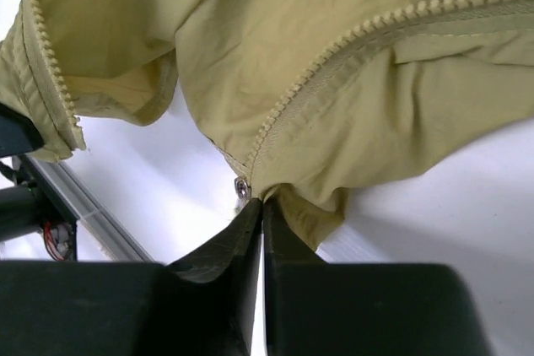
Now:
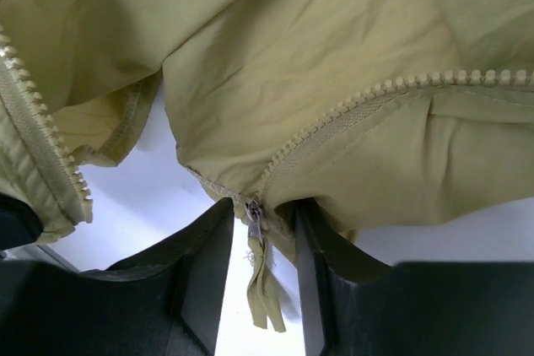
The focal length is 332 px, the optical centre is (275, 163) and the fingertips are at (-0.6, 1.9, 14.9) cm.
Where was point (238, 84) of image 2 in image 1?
[237, 58]
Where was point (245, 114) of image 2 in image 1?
[244, 84]
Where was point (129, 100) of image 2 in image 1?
[161, 77]
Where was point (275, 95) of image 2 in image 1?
[267, 65]
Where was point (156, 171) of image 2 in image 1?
[181, 135]
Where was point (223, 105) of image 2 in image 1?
[225, 76]
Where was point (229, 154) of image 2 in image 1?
[231, 122]
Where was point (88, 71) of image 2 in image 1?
[124, 49]
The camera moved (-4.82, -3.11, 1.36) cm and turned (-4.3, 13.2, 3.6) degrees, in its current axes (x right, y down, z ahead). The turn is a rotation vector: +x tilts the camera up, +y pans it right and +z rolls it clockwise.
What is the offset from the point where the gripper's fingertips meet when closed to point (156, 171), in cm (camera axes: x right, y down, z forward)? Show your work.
Match in image 1: (181, 135)
Lens distortion: small
Corrected for the turn = (181, 135) rotated by (4.3, -13.2, -3.6) degrees = (87, 115)
Shift in x = 87 − 156 = -69 px
Pixels from centre = 87 − 275 = -188 px
Depth = (focal length × move right − pixels from centre × move ahead) ÷ shift = (332 × (-4.82) − (-188) × 1.36) ÷ (-69) = (-1600.24 − (-255.68)) ÷ (-69) = -1344.56 ÷ (-69) = 19.5 cm
Right of the camera = (x − centre x) × depth ÷ focal length = (156 − 275) × 19.5 ÷ 332 = -7.0 cm
Down from the camera = (y − centre y) × depth ÷ focal length = (171 − 163) × 19.5 ÷ 332 = 0.5 cm
From the fingertips = (right, down, depth) − fingertips = (-7.0, 0.5, 19.5) − (-0.6, 1.9, 14.9) = (-6.4, -1.4, 4.6) cm
Between the fingers? no
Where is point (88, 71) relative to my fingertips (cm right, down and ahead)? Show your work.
Match in image 1: (124, 49)
Lens distortion: small
Corrected for the turn = (124, 49) rotated by (4.3, -13.2, -3.6) degrees = (2, 14)
Shift in x = 2 − 88 = -86 px
Pixels from centre = 2 − 275 = -273 px
Depth = (focal length × move right − pixels from centre × move ahead) ÷ shift = (332 × (-4.82) − (-273) × 1.36) ÷ (-86) = (-1600.24 − (-371.28)) ÷ (-86) = -1228.96 ÷ (-86) = 14.3 cm
Right of the camera ≈ -8.2 cm
Down from the camera ≈ -4.0 cm
From the fingertips = (right, down, depth) − fingertips = (-8.2, -4.0, 14.3) − (-0.6, 1.9, 14.9) = (-7.6, -5.9, -0.6) cm
Between the fingers? no
